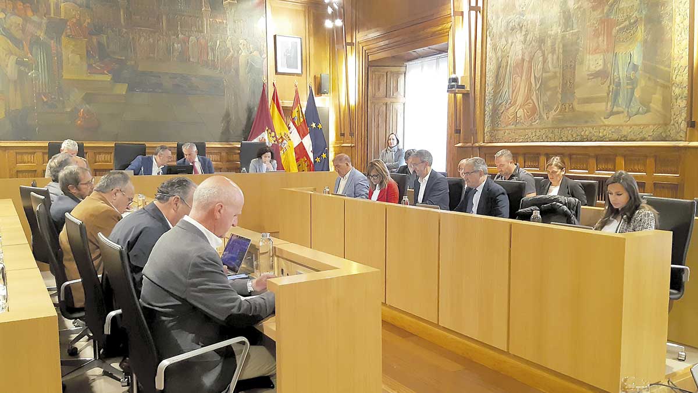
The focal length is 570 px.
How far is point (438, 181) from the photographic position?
562 centimetres

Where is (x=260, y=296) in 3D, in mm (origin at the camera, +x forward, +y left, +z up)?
(2488, 383, -434)

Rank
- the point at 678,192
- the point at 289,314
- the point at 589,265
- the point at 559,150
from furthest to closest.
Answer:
the point at 559,150, the point at 678,192, the point at 589,265, the point at 289,314

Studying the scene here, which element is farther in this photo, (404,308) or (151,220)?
(404,308)

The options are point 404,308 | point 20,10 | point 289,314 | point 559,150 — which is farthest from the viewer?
point 20,10

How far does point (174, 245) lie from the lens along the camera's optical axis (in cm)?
245

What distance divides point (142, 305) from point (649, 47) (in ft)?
22.0

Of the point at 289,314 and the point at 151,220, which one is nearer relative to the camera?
the point at 289,314

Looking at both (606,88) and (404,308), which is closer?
(404,308)

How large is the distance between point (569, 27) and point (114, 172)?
6333mm

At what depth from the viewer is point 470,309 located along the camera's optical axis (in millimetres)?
3943

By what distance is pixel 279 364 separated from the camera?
2.38 m

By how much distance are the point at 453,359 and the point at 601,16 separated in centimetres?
546

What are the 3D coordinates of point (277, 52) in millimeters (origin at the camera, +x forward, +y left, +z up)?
(11883, 1489, 2991)

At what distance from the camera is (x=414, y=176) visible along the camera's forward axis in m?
7.51

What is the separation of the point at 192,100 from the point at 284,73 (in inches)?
80.7

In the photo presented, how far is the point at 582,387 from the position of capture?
328 cm

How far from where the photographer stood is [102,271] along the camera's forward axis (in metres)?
3.66

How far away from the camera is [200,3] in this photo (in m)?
11.1

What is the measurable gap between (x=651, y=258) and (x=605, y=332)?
468 mm

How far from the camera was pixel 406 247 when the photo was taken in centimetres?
456

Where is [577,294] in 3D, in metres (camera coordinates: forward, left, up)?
(3.22, -1.29, -0.55)

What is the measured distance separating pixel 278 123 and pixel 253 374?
899 centimetres
